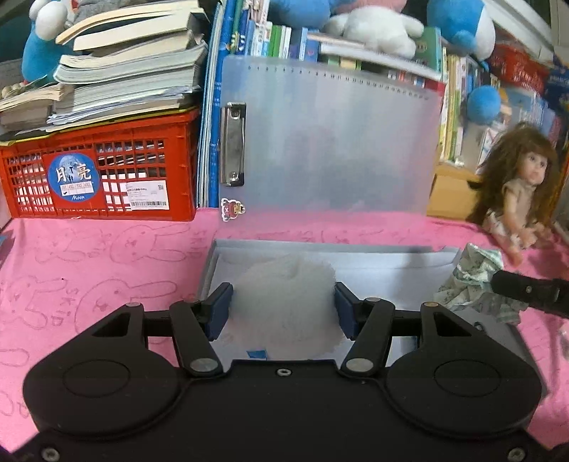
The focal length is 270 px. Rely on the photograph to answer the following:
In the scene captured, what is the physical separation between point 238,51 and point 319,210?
0.240 m

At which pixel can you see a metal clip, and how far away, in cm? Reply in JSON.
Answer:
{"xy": [233, 144], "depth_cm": 29.9}

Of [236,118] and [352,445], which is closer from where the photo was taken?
[352,445]

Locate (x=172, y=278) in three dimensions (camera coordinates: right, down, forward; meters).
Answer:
(-0.113, 0.056, 0.252)

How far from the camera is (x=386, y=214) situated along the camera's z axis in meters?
0.388

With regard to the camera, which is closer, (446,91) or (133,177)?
(133,177)

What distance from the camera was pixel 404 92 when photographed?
1.035 feet

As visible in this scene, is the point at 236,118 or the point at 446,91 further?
the point at 446,91

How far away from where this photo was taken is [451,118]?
0.408 m

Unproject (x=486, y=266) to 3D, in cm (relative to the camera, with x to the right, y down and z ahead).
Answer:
(17.9, 3.7, 18.1)

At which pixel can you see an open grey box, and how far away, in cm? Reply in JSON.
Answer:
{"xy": [391, 261], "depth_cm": 28.1}

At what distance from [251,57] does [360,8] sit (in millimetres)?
250

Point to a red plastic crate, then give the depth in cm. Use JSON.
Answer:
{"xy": [103, 167], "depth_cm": 29.2}

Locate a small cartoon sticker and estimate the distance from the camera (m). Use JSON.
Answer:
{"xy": [231, 210], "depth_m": 0.329}

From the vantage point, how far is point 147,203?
330mm

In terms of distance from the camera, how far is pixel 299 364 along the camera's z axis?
0.204 feet

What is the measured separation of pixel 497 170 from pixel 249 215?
44.7 centimetres

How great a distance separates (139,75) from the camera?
236 mm

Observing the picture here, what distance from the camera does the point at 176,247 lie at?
0.294 m

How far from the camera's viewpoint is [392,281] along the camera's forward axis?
0.871 ft

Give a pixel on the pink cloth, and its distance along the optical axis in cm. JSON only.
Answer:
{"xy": [107, 270], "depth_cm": 24.4}

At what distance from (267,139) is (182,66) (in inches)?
5.40
